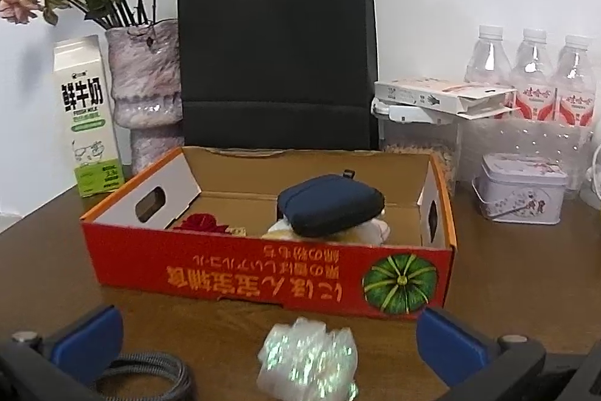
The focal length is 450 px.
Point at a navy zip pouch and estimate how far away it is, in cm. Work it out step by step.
Location: (319, 206)
Endpoints: (286, 217), (375, 188)
Size in the image = √((375 - 286)² + (217 - 188)²) = 94 px
Actual size ≈ 7.0 cm
Depth = focal length · actual size / size in the image = 450 · 7.0 / 94 = 33.5 cm
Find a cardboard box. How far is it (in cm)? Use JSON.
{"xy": [133, 248], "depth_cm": 38.7}
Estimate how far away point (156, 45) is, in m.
0.572
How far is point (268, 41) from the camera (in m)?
0.525
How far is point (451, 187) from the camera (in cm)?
53.9
